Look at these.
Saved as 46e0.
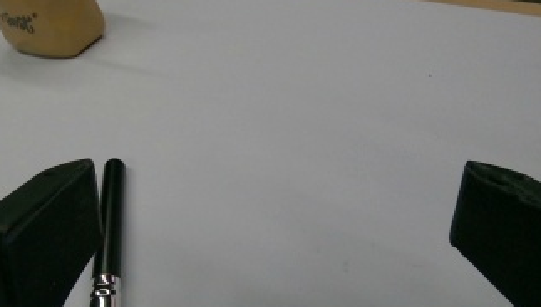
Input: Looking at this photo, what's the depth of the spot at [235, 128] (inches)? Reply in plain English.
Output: The camera sees the spot at [235, 128] at a depth of 9.2 inches.
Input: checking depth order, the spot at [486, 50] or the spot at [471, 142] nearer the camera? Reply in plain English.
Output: Looking at the spot at [486, 50] and the spot at [471, 142], the camera sits closer to the spot at [471, 142].
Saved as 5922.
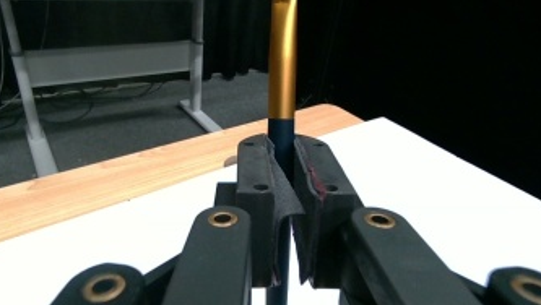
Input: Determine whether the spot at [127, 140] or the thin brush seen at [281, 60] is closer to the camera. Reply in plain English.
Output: Of the spot at [127, 140] and the thin brush seen at [281, 60], the shallower in depth is the thin brush seen at [281, 60].
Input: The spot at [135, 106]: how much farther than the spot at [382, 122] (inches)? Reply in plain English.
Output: In this image, the spot at [135, 106] is behind the spot at [382, 122] by roughly 52.5 inches.
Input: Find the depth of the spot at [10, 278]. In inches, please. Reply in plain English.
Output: The spot at [10, 278] is at a depth of 9.3 inches.
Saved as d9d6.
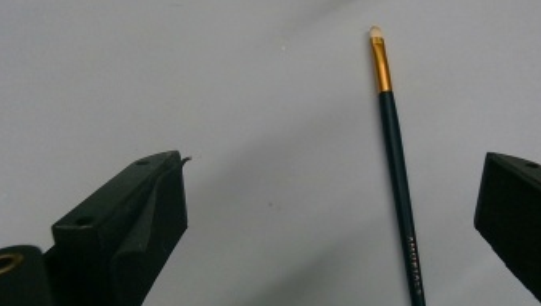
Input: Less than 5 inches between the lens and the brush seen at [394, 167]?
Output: No.
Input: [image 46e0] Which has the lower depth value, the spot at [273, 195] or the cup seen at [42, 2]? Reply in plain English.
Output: Of the spot at [273, 195] and the cup seen at [42, 2], the shallower in depth is the spot at [273, 195].
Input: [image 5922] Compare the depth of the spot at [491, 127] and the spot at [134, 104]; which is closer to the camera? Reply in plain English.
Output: The spot at [491, 127] and the spot at [134, 104] differ in depth, and the closer of them is the spot at [491, 127].
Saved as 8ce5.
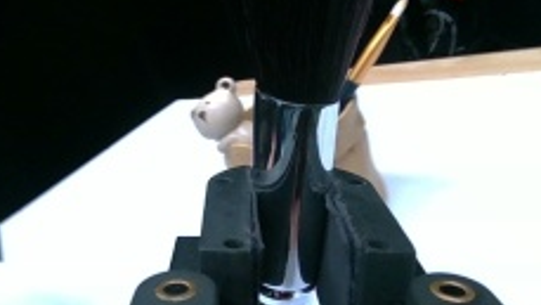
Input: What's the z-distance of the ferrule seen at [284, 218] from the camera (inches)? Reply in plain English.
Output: From where the picture was taken, the ferrule seen at [284, 218] is about 3.5 inches away.
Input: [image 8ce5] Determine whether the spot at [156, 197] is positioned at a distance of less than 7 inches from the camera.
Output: No.
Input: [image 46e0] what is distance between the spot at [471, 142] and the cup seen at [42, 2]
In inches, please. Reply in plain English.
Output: From the spot at [471, 142] to the cup seen at [42, 2] it is 12.2 inches.
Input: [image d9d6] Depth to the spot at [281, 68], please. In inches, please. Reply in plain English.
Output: The camera sees the spot at [281, 68] at a depth of 7.4 inches.
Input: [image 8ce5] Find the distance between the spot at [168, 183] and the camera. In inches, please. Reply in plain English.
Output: From the lens, the spot at [168, 183] is about 17.8 inches away.
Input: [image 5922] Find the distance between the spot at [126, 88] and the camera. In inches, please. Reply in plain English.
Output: The camera depth at the spot at [126, 88] is 79.9 inches.
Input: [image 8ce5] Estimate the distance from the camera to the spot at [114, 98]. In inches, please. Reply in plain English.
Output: Seen from the camera, the spot at [114, 98] lies at a depth of 47.2 inches.
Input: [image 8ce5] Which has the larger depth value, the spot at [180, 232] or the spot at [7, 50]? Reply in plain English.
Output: Of the spot at [180, 232] and the spot at [7, 50], the one farther from the camera is the spot at [7, 50].
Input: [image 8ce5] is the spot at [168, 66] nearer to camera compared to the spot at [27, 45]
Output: No.
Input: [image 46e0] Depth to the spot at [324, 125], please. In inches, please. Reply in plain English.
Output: The camera sees the spot at [324, 125] at a depth of 9.4 inches.
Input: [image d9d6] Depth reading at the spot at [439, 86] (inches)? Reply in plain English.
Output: The spot at [439, 86] appears at a camera distance of 6.9 inches.
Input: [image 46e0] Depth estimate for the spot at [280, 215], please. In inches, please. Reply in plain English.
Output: Seen from the camera, the spot at [280, 215] lies at a depth of 7.3 inches.
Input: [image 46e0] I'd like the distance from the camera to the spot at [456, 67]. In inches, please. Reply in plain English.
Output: The distance between the lens and the spot at [456, 67] is 11.5 inches.
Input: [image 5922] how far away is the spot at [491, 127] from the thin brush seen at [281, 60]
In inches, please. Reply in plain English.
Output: The 3D distance between the thin brush seen at [281, 60] and the spot at [491, 127] comes to 45.2 inches.
